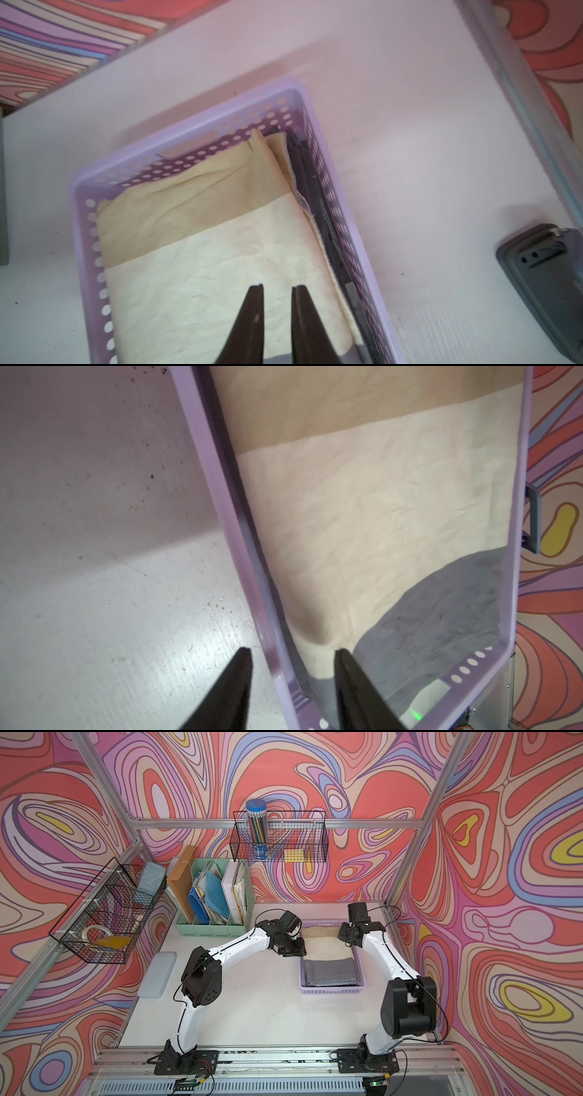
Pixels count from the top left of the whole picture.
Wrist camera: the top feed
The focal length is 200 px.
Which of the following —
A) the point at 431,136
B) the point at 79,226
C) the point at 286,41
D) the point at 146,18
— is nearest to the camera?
the point at 79,226

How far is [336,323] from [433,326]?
0.12 meters

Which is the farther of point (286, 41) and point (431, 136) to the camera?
point (286, 41)

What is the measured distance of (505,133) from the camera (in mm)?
214

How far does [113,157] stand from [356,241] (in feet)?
0.75

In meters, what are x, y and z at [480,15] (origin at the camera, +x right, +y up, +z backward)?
(0.228, 0.180, -0.236)

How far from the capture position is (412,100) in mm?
232

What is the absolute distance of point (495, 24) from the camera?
238 millimetres

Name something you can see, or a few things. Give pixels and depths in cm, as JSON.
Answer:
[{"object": "cream pillowcase", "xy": [206, 299], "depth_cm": 17.3}]

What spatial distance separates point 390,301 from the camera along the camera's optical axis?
8.37 inches

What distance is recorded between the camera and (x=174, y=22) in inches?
12.13

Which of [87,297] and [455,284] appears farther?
[455,284]

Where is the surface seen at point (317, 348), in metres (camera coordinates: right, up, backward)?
(0.010, -0.046, -0.060)

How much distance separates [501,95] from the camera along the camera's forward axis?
220 mm

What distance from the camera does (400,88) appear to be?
0.24 m

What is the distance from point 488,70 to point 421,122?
0.09m

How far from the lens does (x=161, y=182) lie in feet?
0.60

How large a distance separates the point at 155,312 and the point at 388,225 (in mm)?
236
